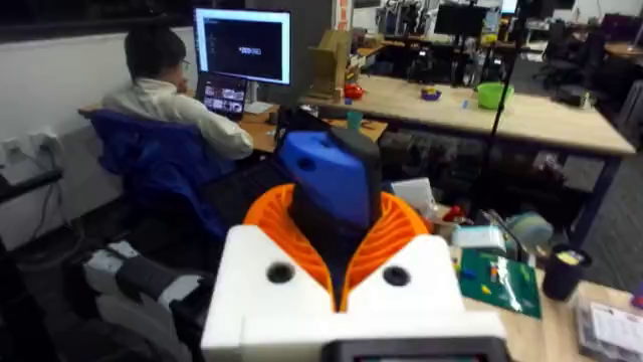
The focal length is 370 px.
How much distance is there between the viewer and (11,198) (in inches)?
41.15

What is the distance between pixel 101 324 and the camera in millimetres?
1765

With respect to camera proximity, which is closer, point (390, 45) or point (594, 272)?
point (594, 272)

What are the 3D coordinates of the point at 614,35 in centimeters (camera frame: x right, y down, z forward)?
(460.6, -223.8, 585.7)

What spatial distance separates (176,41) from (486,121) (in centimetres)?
172.6

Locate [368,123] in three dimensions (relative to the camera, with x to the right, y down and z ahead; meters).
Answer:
(0.233, -0.289, 2.024)

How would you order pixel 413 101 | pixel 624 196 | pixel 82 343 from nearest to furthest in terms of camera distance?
pixel 82 343
pixel 413 101
pixel 624 196

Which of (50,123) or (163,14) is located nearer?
(50,123)

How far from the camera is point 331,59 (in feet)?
7.815

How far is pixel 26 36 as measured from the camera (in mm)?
1893

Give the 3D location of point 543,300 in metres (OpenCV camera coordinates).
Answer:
(0.444, 0.255, 0.750)

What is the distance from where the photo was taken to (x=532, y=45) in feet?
21.798

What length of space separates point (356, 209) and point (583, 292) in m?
0.837

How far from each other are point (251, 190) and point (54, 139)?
156.6 centimetres

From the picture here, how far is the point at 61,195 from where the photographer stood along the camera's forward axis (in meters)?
2.167

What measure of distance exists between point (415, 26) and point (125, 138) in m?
4.440

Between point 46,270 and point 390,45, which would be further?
point 390,45

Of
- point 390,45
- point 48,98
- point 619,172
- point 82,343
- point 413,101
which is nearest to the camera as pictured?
point 82,343

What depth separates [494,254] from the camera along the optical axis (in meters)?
0.924

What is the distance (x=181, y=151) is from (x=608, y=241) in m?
2.663

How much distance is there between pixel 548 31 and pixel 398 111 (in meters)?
5.845

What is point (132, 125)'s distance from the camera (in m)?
1.425

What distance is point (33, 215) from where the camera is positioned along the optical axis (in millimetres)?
2077
